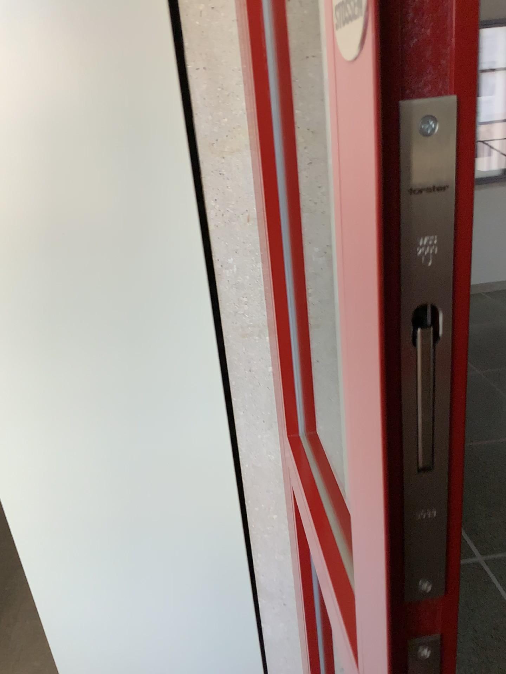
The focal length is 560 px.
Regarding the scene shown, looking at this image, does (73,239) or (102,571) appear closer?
(73,239)

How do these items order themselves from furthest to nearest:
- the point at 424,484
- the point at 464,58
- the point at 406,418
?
the point at 424,484
the point at 406,418
the point at 464,58

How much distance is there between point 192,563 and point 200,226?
78 centimetres

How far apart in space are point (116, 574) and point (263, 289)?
0.81 metres

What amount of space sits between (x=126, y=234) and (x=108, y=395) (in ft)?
1.09

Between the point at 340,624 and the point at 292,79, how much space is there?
78 centimetres

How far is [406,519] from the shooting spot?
1.19 feet

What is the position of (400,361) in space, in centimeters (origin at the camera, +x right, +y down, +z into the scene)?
(9, 2, 33)

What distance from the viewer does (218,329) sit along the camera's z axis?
1.13 m

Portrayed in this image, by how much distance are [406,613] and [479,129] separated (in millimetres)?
2480

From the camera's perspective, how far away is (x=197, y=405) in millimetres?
1159

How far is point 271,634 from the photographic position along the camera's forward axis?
1.30 meters

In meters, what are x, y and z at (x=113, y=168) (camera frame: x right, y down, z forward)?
(-0.24, -0.28, 0.98)

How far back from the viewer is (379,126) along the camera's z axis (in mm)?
277

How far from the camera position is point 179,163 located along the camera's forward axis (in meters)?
0.99

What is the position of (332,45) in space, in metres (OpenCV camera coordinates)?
(0.04, -0.15, 0.29)

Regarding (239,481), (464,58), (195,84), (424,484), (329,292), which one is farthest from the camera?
(239,481)

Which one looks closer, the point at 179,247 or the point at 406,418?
the point at 406,418

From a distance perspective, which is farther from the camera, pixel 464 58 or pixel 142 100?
pixel 142 100

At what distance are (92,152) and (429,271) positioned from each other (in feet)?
2.66

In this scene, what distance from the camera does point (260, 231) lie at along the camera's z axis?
853 millimetres

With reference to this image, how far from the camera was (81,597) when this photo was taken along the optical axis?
1307 millimetres

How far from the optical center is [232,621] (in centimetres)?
137
